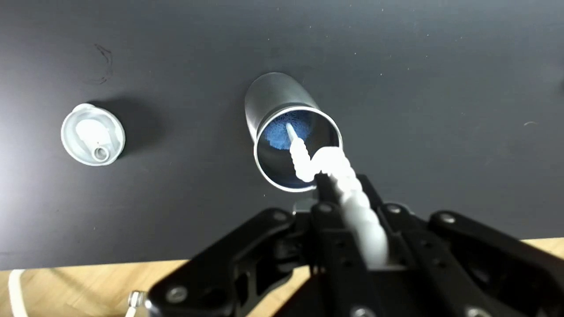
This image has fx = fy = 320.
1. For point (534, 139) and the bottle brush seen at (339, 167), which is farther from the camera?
The more distant is point (534, 139).
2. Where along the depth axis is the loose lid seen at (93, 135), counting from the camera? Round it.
19 inches from the camera.
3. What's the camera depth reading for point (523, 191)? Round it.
26 inches.
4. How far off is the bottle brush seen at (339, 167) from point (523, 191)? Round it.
The distance is about 27 inches.
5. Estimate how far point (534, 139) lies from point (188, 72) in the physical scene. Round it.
About 25 inches, straight-line.
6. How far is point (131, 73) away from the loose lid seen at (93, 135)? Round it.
They're about 4 inches apart.
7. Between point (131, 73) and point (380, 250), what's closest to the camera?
Point (380, 250) is closer to the camera.
